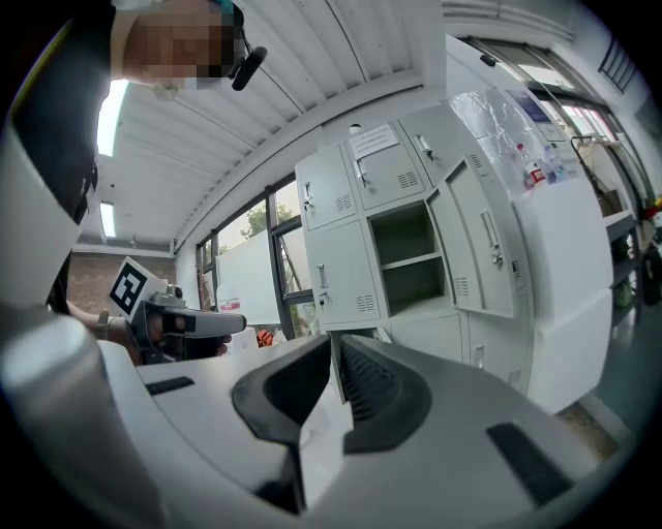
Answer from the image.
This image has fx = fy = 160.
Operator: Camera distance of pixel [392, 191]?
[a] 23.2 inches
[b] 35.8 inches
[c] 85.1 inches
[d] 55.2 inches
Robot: a
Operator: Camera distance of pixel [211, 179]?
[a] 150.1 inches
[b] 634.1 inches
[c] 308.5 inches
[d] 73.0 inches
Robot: d
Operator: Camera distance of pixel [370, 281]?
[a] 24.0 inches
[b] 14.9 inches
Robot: a
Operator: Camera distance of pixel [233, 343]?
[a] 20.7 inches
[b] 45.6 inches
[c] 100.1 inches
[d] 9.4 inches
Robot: b
